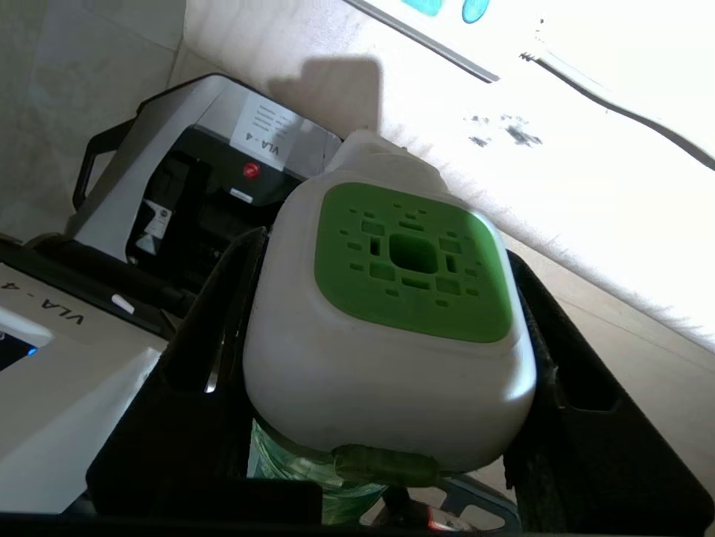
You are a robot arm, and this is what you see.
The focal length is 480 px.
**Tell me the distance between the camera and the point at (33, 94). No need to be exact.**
1091 mm

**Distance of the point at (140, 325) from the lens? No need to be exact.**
361 mm

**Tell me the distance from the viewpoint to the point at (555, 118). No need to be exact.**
298 mm

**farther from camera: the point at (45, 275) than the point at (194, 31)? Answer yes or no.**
yes

